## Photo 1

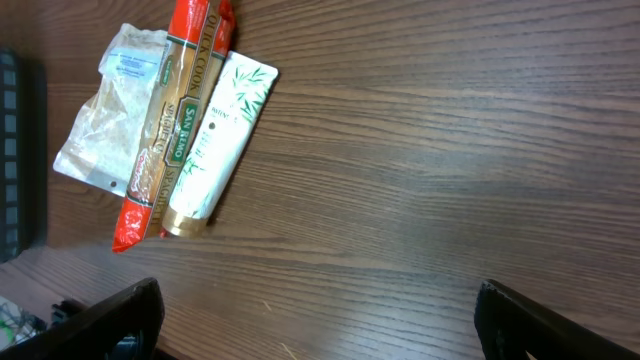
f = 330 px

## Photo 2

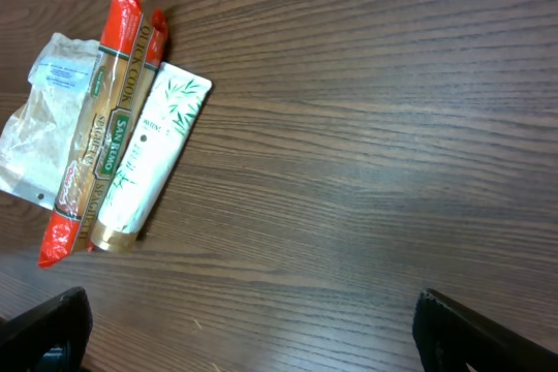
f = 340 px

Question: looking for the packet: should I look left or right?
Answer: Left.

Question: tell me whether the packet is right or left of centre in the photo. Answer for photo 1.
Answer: Left.

